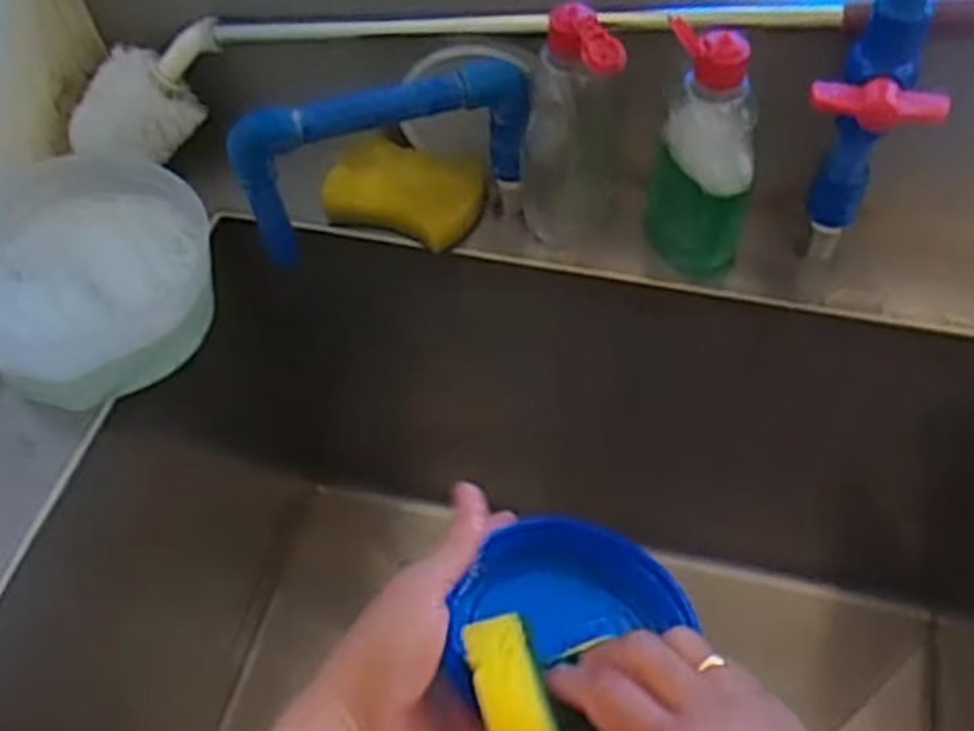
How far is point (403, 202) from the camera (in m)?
0.616
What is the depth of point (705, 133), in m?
0.528
